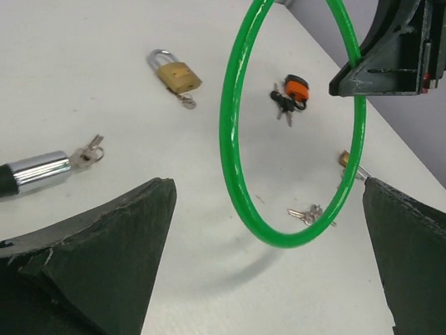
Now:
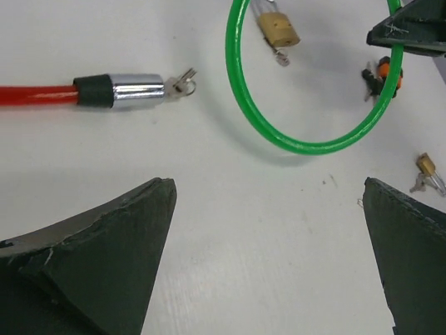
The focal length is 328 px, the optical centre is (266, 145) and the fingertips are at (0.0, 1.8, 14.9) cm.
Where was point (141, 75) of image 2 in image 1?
[42, 156]
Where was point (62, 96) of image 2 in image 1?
out of view
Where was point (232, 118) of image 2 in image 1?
[148, 171]
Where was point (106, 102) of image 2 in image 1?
[10, 190]
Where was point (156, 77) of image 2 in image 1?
[59, 154]
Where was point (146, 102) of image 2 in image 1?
[53, 179]
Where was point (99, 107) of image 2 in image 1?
[4, 196]
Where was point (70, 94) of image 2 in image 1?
out of view
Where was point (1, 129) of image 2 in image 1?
out of view
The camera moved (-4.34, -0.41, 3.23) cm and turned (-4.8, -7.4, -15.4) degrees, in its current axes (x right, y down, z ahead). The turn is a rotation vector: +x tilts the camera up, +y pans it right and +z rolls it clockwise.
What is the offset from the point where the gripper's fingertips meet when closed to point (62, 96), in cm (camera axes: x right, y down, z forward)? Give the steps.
Match in image 1: out of view, so can't triangulate
Depth ≈ 21.4 cm
Right of the camera ≈ -13.5 cm
Down from the camera ≈ -3.3 cm
Offset = (right, down, depth) − fingertips = (-13.5, -3.3, 21.4) − (0.0, 1.8, 14.9) = (-13.5, -5.1, 6.5) cm
Between the fingers? no
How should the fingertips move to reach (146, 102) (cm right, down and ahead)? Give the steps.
Match in image 1: (53, 179)
Lens distortion: small
With the camera's turn undone = (53, 179) rotated by (4.8, 7.4, 15.4) degrees = (110, 102)
Shift in x = 110 − 146 = -36 px
Pixels from centre = 110 − 266 = -156 px
Depth = (focal length × move right − pixels from centre × move ahead) / shift = (328 × (-4.34) − (-156) × 3.23) / (-36) = (-1423.52 − (-503.88)) / (-36) = -919.64 / (-36) = 25.5 cm
Right of the camera = (x − centre x) × depth / focal length = (146 − 266) × 25.5 / 328 = -9.3 cm
Down from the camera = (y − centre y) × depth / focal length = (102 − 145) × 25.5 / 328 = -3.3 cm
Offset = (right, down, depth) − fingertips = (-9.3, -3.3, 25.5) − (0.0, 1.8, 14.9) = (-9.3, -5.1, 10.6) cm
Between the fingers? no
